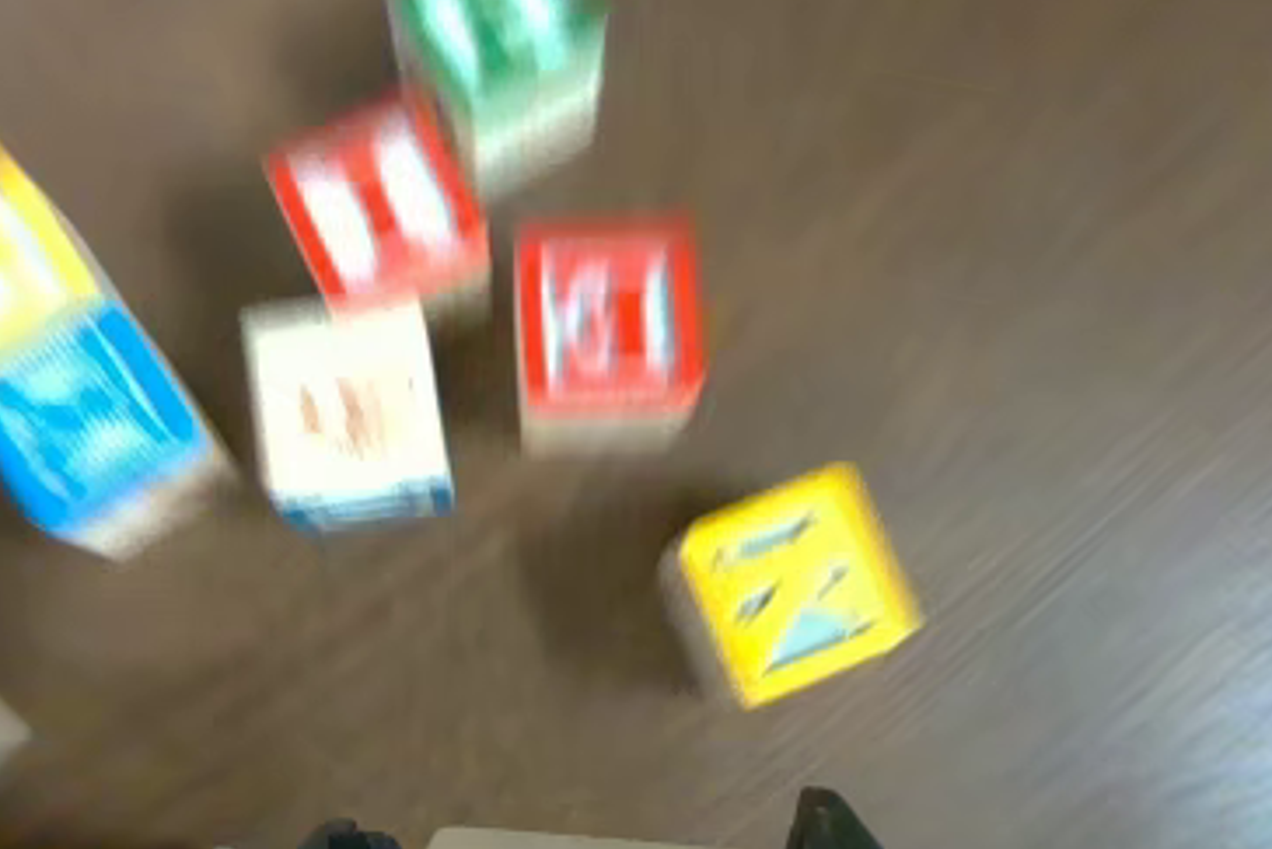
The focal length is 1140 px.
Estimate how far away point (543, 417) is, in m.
0.203
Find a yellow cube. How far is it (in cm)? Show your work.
Position in the image: (784, 585)
Opposite edges: (748, 502), (824, 674)
Apparent span = sqrt((824 - 748)^2 + (674 - 502)^2) = 188 px
Real span ≈ 3.1 cm
Depth = focal length * real span / apparent span = 1140 * 3.1 / 188 = 18.8 cm
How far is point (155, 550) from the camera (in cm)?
21.8
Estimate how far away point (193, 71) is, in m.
0.237
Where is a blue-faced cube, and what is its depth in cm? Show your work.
Position in the image: (351, 438)
Opposite edges: (255, 422), (435, 399)
Apparent span = sqrt((435 - 255)^2 + (422 - 399)^2) = 181 px
Real span ≈ 3.0 cm
Depth = focal length * real span / apparent span = 1140 * 3.0 / 181 = 18.9 cm
